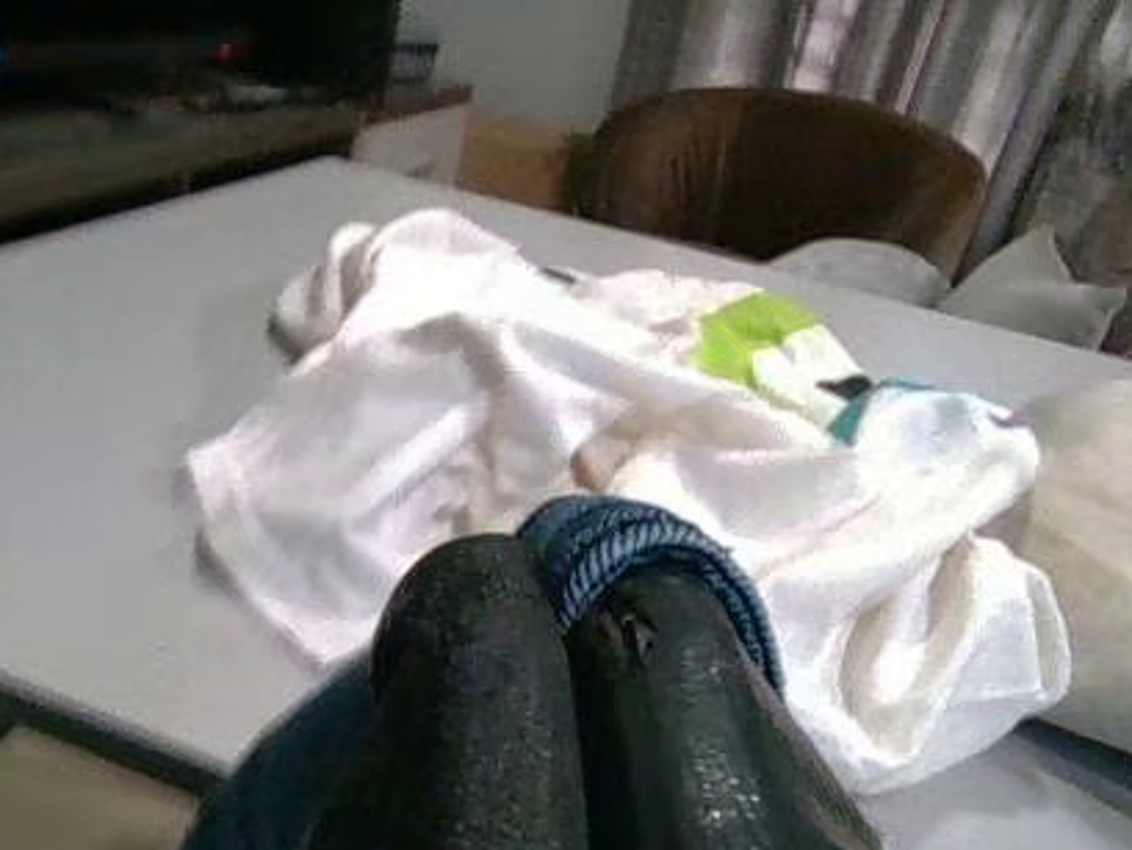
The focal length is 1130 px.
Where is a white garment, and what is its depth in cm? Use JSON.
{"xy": [469, 386], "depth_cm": 39.9}
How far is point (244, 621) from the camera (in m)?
0.32
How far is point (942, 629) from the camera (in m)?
0.34
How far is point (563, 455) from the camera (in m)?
0.38
